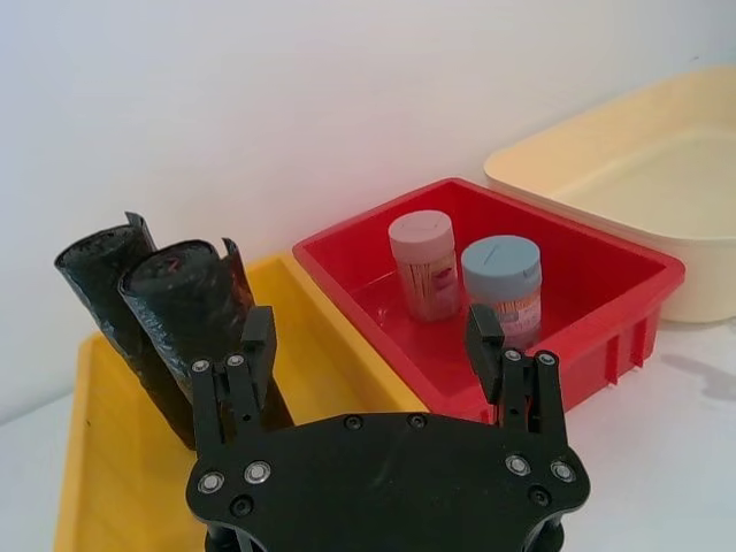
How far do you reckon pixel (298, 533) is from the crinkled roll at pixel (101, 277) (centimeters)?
Close to 21.8 centimeters.
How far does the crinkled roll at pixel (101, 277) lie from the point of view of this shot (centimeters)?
Around 25.6 centimeters.
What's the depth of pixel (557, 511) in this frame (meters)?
It's roughly 0.099 meters from the lens.
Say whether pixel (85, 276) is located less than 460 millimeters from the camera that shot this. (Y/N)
Y.
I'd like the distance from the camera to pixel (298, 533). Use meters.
The camera is 0.094 meters from pixel (298, 533).
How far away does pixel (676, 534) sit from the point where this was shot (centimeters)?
That's 22.8 centimeters.
